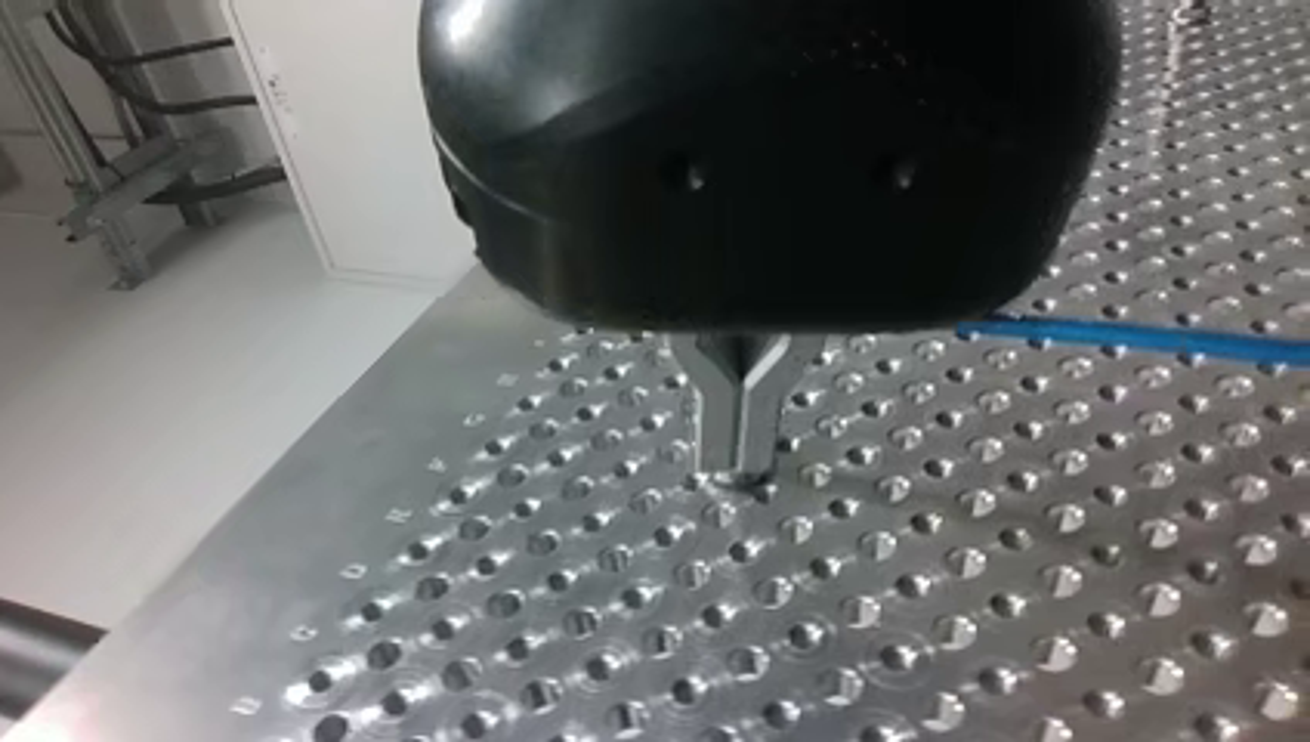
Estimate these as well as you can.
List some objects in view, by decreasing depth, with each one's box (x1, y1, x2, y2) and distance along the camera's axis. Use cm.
- metal frame: [0, 0, 222, 291], 166.1 cm
- white cabinet: [226, 0, 476, 291], 142.1 cm

